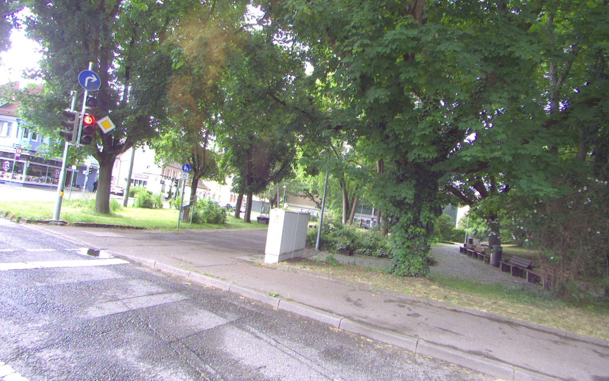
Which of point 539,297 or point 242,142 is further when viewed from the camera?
point 242,142

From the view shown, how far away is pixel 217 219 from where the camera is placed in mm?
21799

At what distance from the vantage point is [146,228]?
530 inches

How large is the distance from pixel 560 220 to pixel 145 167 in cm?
6112

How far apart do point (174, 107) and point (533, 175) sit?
35.5ft

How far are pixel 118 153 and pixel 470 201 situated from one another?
24.2 m

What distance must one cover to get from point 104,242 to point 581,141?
36.9ft

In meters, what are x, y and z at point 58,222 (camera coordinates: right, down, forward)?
(-7.72, 0.96, 10.44)

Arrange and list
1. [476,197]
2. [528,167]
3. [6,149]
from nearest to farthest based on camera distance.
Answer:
[528,167]
[476,197]
[6,149]

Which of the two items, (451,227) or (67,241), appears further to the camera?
(451,227)

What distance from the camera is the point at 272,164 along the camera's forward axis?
26659 mm

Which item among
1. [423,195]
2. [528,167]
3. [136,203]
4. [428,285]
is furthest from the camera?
[136,203]

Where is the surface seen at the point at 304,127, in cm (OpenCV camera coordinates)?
(0, -176, 996)

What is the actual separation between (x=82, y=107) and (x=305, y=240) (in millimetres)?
9831

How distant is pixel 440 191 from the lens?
8.22 meters

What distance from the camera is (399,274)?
27.4ft

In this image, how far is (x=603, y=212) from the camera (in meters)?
7.38

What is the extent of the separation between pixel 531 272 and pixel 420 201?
23.8 feet

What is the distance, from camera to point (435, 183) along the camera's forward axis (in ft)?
28.4

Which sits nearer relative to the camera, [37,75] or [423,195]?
[423,195]

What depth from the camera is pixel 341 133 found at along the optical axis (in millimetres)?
10271

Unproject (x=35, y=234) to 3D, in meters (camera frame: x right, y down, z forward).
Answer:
(-6.80, 1.08, 8.40)

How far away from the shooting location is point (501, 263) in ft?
59.5
